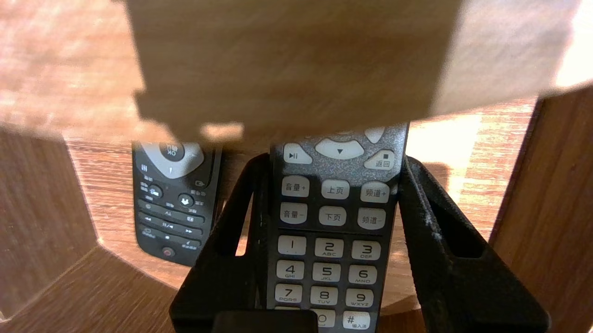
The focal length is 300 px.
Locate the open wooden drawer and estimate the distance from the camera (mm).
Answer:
[468,194], 148 mm

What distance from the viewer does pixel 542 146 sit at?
0.420ft

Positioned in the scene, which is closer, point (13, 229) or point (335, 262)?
point (335, 262)

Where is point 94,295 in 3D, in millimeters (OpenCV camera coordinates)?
(-130, 83, 187)

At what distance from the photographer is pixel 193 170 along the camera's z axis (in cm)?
15.2

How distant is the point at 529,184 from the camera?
13.6cm

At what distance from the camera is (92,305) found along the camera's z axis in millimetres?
183

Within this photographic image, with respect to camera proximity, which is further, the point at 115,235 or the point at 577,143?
the point at 115,235

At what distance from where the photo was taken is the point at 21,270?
160mm

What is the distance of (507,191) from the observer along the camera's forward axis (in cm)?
14.5

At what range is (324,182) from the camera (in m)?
0.104

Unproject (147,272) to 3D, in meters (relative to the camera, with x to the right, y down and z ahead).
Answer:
(-0.109, 0.077, 0.213)

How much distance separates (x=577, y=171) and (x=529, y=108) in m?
0.033

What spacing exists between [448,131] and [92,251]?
0.233 metres

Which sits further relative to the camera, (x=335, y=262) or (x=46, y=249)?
(x=46, y=249)

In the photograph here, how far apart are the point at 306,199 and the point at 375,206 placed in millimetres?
24

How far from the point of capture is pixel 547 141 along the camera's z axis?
0.411 ft

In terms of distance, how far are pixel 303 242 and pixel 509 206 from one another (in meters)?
0.112
